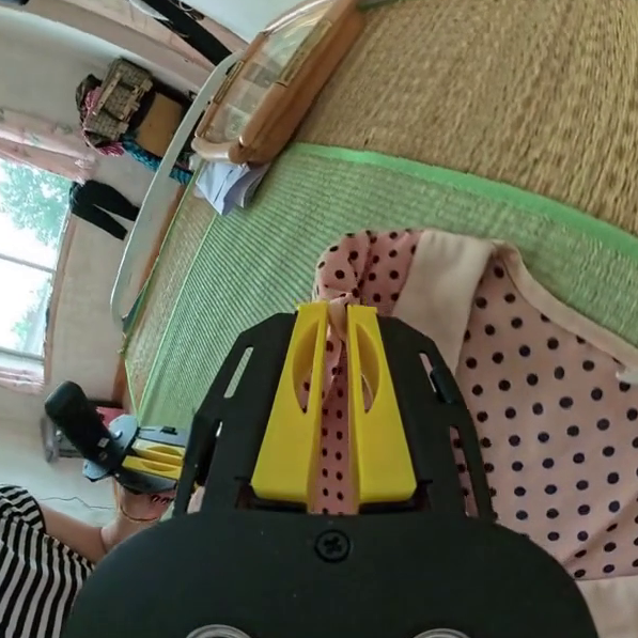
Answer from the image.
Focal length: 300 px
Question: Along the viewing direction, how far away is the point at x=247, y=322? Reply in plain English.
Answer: Maybe 35.3 cm.

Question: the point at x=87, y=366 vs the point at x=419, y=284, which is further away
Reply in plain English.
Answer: It would be the point at x=87, y=366.

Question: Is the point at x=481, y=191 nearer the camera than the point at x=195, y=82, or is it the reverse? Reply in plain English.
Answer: It's the point at x=481, y=191.

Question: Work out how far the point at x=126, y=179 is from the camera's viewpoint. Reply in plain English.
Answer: Its depth is about 216.4 cm.

